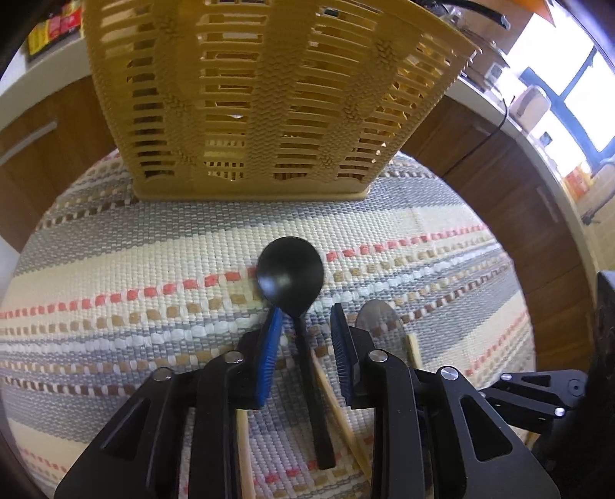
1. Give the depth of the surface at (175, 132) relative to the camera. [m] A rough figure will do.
0.09
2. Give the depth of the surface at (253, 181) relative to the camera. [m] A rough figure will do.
0.14
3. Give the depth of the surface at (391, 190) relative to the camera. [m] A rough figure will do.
0.19
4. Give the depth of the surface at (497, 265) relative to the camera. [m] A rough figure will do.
0.21
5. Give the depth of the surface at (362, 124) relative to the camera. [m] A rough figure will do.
0.11
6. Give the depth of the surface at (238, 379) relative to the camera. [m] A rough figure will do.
0.07
